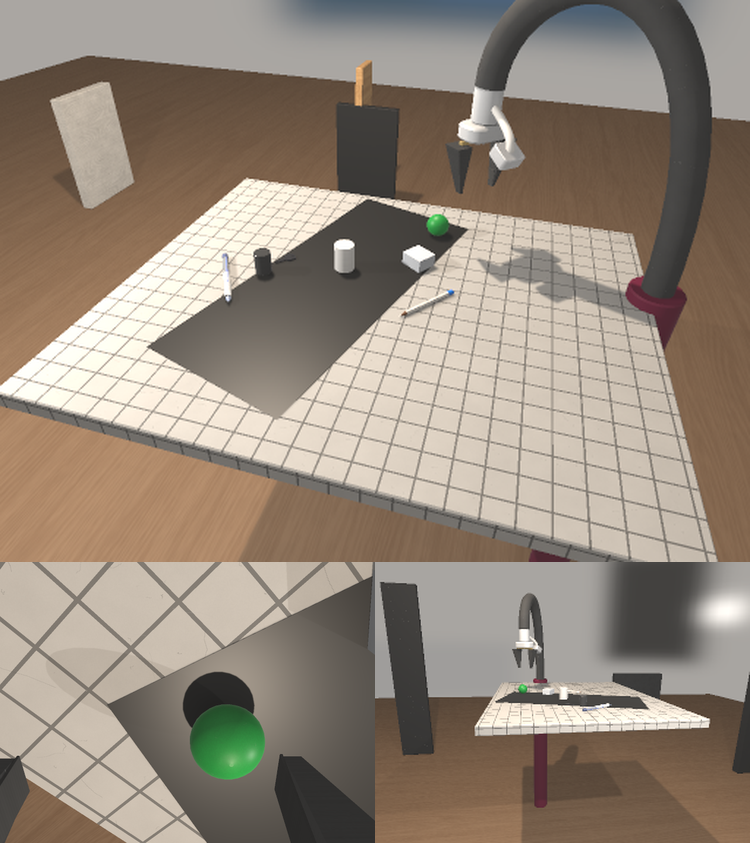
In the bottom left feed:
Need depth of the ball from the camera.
18.5 cm
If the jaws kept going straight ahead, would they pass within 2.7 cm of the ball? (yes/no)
no
